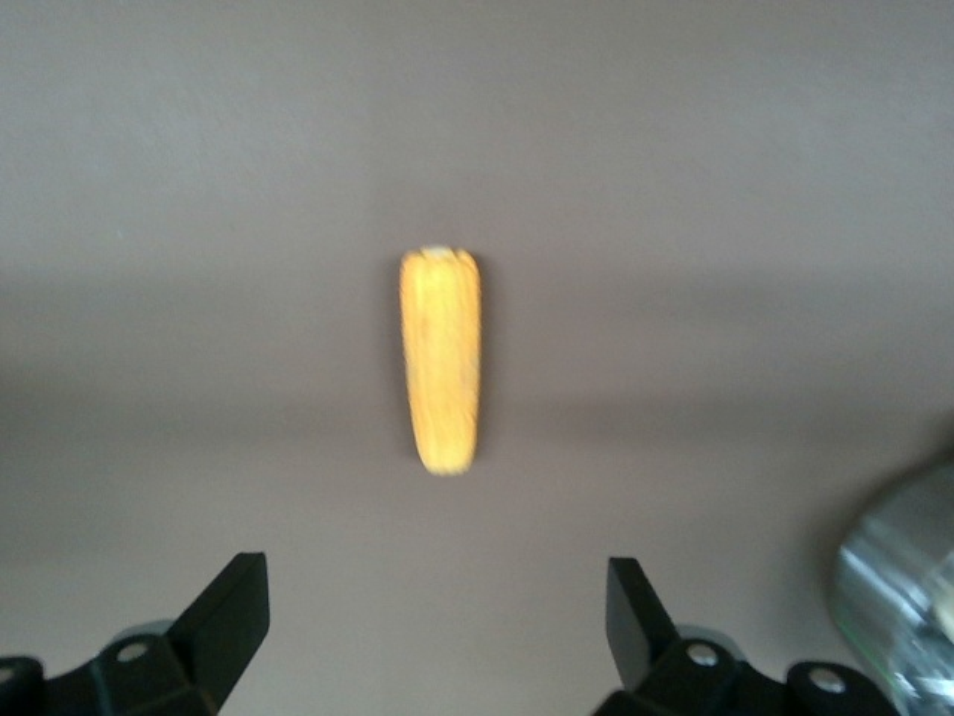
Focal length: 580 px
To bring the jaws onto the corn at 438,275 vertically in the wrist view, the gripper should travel 9 centimetres up.
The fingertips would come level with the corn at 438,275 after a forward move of 21 centimetres.
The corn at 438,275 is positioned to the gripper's left.
